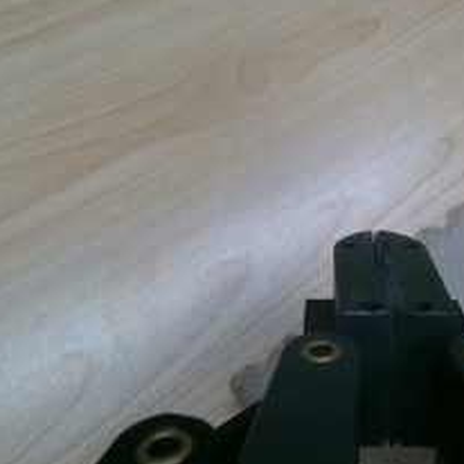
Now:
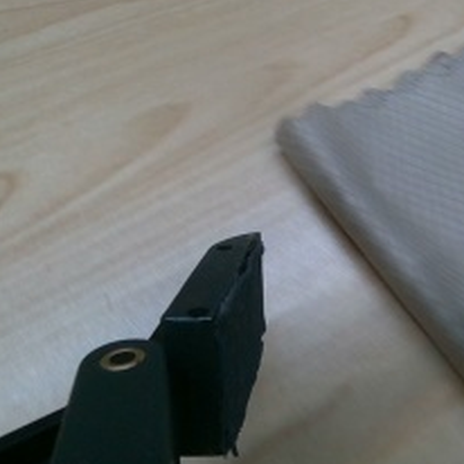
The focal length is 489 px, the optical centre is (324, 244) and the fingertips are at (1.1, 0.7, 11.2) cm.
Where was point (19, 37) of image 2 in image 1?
[67, 186]
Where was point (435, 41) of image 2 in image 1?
out of view
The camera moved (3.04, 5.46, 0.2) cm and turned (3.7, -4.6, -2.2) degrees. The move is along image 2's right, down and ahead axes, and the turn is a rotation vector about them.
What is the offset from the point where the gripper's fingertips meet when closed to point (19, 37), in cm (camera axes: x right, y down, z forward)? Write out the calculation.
Same point in image 1: (67, 186)
Lens distortion: small
With the camera's turn undone = (67, 186) rotated by (-3.7, 4.6, 2.2) degrees = (118, 211)
Parallax in y = 211 - 37 = 174 px
Pixels from centre = 211 - 244 = -33 px
Depth = (focal length × move down - pixels from centre × move ahead) / parallax = (489 × 5.46 - (-33) × 0.2) / 174 = (2669.94 - (-6.6)) / 174 = 2676.54 / 174 = 15.4 cm
Right of the camera = (x - centre x) × depth / focal length = (19 - 324) × 15.4 / 489 = -9.6 cm
Down from the camera = (y - centre y) × depth / focal length = (37 - 244) × 15.4 / 489 = -6.5 cm
Offset = (right, down, depth) - fingertips = (-9.6, -6.5, 15.4) - (1.1, 0.7, 11.2) = (-10.7, -7.2, 4.2) cm
Between the fingers? no
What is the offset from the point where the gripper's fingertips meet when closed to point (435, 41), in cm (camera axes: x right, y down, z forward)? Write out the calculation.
Same point in image 1: out of view, so can't triangulate
Depth ≈ 16.4 cm
Right of the camera = (x - centre x) × depth / focal length = (435 - 324) × 16.4 / 489 = 3.7 cm
Down from the camera = (y - centre y) × depth / focal length = (41 - 244) × 16.4 / 489 = -6.8 cm
Offset = (right, down, depth) - fingertips = (3.7, -6.8, 16.4) - (1.1, 0.7, 11.2) = (2.6, -7.5, 5.2) cm
Between the fingers? no
